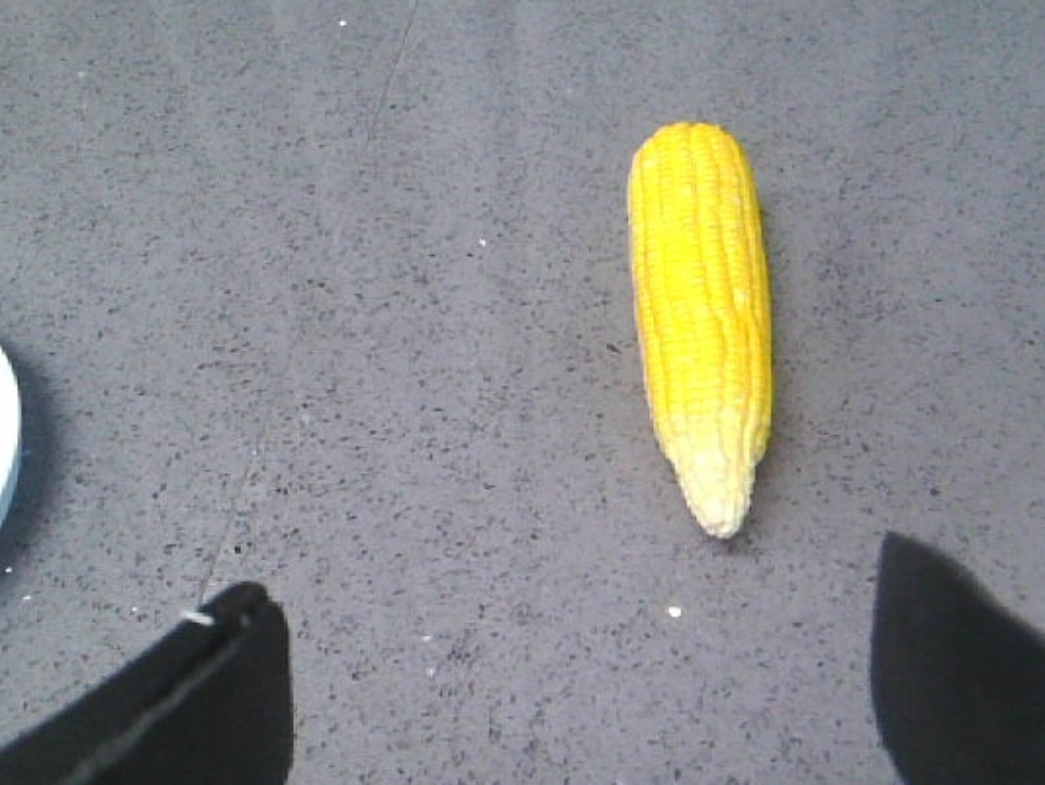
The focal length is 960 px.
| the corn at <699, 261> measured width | 45 millimeters |
